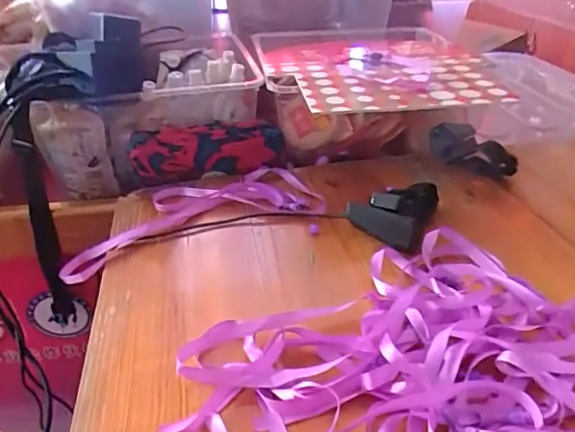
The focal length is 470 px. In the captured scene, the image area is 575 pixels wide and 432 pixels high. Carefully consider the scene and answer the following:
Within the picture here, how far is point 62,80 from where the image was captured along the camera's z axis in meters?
0.524

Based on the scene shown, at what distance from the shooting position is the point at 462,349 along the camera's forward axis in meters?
0.313

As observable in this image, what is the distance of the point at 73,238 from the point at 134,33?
29.2 cm

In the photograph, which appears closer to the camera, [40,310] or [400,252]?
[400,252]

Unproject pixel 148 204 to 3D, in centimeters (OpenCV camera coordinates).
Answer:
(-16.2, -1.3, 55.2)

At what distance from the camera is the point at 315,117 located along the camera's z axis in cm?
59.5

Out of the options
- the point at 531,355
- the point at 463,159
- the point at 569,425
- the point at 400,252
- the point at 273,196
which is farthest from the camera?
the point at 463,159

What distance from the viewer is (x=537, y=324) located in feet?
1.132

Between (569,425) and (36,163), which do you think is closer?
(569,425)

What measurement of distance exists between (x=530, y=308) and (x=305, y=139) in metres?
0.354

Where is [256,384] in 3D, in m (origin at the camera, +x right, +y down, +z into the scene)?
(-0.020, 0.111, 0.312)

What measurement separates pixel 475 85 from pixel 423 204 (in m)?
0.187

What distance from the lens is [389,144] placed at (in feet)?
2.083

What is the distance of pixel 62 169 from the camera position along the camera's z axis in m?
0.592

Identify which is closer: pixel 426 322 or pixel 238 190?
pixel 426 322

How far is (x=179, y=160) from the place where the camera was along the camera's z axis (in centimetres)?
55.5

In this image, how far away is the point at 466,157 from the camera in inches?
22.45

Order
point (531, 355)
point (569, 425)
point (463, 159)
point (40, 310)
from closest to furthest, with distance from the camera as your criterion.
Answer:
point (569, 425) → point (531, 355) → point (463, 159) → point (40, 310)

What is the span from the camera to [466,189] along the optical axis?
0.537 metres

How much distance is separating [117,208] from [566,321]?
0.480 meters

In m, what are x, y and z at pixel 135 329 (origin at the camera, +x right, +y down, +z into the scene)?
(-0.120, 0.090, 0.375)

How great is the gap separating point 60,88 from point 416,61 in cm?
44.1

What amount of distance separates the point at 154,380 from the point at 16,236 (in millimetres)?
385
